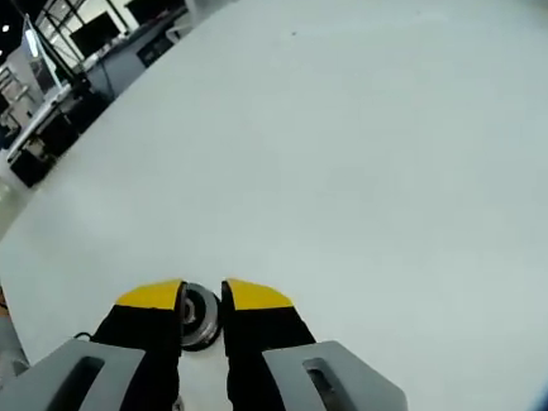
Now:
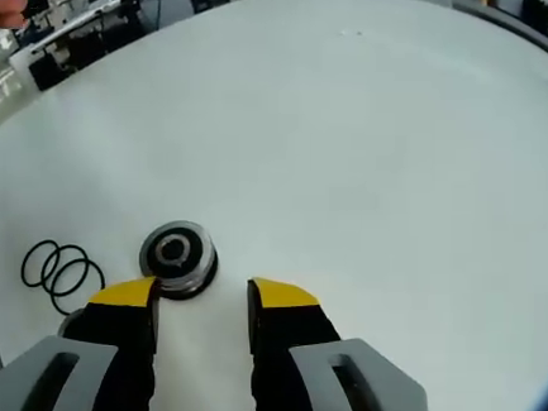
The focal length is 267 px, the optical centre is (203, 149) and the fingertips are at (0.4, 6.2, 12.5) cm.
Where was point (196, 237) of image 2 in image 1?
[197, 295]
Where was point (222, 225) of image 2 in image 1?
[228, 260]
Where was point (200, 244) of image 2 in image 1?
[203, 302]
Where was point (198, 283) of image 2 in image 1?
[210, 333]
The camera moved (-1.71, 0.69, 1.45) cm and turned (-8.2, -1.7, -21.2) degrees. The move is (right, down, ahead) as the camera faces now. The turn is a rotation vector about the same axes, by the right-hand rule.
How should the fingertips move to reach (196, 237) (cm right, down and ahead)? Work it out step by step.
Match in image 1: (197, 295)
Lens distortion: too large to triangulate
Depth ≈ 13.6 cm
Right of the camera = (x - centre x) * depth / focal length = (196 - 203) * 13.6 / 267 = -0.4 cm
Down from the camera = (y - centre y) * depth / focal length = (237 - 149) * 13.6 / 267 = 4.5 cm
Offset = (right, down, depth) - fingertips = (-0.4, 4.5, 13.6) - (0.4, 6.2, 12.5) = (-0.8, -1.7, 1.1) cm
Between the fingers? maybe
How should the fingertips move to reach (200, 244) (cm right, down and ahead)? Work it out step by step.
Match in image 1: (203, 302)
Lens distortion: too large to triangulate
Depth ≈ 13.2 cm
Right of the camera ≈ -0.1 cm
Down from the camera ≈ 4.9 cm
Offset = (right, down, depth) - fingertips = (-0.1, 4.9, 13.2) - (0.4, 6.2, 12.5) = (-0.5, -1.3, 0.7) cm
Between the fingers? maybe
